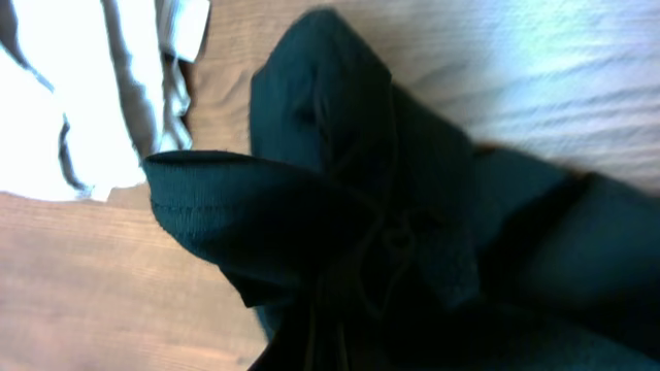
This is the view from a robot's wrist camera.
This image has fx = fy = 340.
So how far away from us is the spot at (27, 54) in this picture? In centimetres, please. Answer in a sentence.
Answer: The distance between the lens and the spot at (27, 54) is 18.9 centimetres.
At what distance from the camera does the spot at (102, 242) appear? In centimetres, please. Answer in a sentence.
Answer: From the lens, the spot at (102, 242) is about 35.3 centimetres away.
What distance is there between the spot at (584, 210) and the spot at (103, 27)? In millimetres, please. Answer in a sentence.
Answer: Measured point to point, the spot at (584, 210) and the spot at (103, 27) are 289 millimetres apart.
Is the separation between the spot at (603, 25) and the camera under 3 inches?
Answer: no
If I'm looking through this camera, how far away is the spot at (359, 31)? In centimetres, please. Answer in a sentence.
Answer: Along the camera's viewing axis, the spot at (359, 31) is 20.9 centimetres out.
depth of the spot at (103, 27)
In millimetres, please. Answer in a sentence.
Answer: From where the picture was taken, the spot at (103, 27) is about 179 millimetres away.
